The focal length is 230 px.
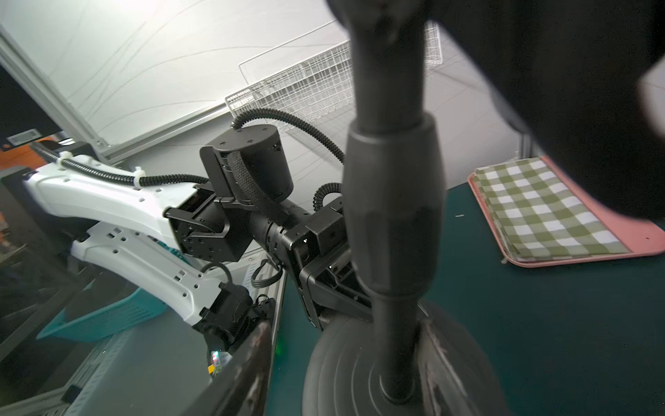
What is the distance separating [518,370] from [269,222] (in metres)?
0.378

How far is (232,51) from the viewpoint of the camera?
49.5 cm

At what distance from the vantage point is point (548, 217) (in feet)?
1.521

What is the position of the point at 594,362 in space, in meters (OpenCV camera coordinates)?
(0.326, 0.190, 0.296)

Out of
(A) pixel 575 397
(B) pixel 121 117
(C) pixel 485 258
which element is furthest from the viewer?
(B) pixel 121 117

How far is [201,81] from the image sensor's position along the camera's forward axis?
0.516 metres

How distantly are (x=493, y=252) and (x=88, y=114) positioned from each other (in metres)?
0.921

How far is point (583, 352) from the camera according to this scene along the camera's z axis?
0.307m

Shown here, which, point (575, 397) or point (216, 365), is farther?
point (216, 365)

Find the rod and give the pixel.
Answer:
[392,216]

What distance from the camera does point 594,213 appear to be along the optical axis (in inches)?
17.03

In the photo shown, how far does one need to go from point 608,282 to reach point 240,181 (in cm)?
53.7

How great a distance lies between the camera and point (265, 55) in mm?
504

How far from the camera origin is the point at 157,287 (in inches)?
13.24

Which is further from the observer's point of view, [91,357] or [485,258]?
[91,357]

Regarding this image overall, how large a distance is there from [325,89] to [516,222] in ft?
1.613

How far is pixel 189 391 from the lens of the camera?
459mm

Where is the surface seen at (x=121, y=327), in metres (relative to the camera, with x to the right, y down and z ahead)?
(-0.613, 0.324, 0.654)
